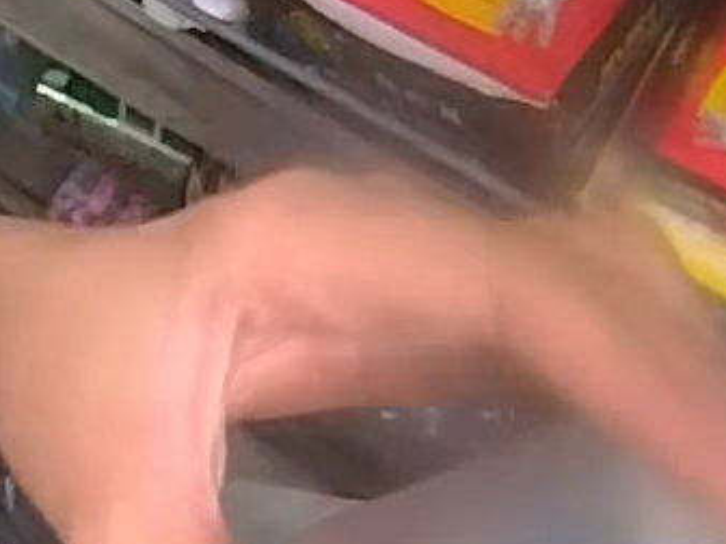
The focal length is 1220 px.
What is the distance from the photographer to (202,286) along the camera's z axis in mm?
180

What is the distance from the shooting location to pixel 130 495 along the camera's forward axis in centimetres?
18.4

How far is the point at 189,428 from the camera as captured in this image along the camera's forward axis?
183 mm

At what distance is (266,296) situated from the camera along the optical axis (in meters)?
0.17

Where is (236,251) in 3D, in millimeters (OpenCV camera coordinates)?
(-18, -3, 176)

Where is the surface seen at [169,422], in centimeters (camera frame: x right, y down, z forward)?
(-2.8, 2.2, 18.4)

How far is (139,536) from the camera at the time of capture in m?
0.18

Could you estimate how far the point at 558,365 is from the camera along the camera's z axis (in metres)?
0.15

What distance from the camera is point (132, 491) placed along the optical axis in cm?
18.4

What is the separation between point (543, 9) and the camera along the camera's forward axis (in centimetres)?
33.9

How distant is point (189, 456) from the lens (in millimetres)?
183

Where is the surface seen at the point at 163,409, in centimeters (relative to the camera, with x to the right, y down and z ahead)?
(-2.9, 2.0, 18.4)
